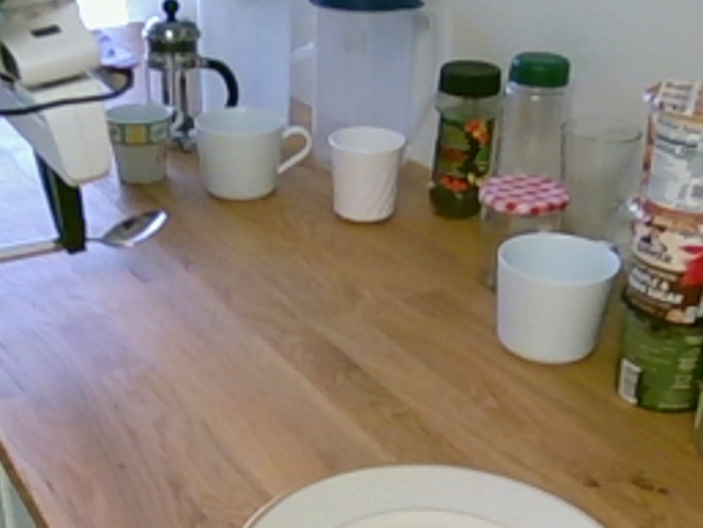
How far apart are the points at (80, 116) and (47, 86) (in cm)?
3.2
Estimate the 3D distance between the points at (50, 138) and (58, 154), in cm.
1.4
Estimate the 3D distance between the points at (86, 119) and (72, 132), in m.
0.015
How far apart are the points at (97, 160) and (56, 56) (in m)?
0.081
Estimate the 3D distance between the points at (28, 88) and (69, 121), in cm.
3.7
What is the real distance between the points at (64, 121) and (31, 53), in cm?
5.3
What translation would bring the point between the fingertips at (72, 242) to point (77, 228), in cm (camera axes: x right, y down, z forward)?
0.8, -0.9, -1.7
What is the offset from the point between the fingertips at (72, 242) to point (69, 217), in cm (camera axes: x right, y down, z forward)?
0.3, -1.7, -2.9
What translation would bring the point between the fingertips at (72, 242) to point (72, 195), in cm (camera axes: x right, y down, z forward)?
0.8, -3.3, -4.2
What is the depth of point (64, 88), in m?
0.778
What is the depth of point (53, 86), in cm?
77.8
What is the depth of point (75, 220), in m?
0.920
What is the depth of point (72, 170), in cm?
80.1
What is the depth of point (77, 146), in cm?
79.3
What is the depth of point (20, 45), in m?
0.769
